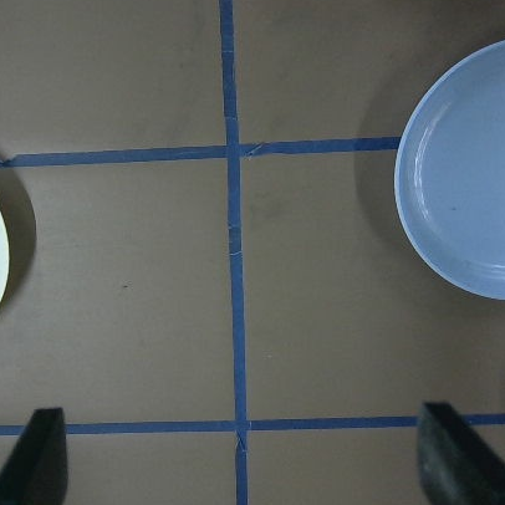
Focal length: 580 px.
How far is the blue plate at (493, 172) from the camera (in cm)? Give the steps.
Actual size ≈ 19.1 cm
Edge pixels: (492, 45), (492, 296)
Size in the image = 296 - 45 = 251 px
Depth = focal length · actual size / size in the image = 580 · 19.1 / 251 = 44.1 cm
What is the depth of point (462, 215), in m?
0.460
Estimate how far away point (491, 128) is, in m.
0.448
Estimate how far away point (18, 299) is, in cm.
49.3
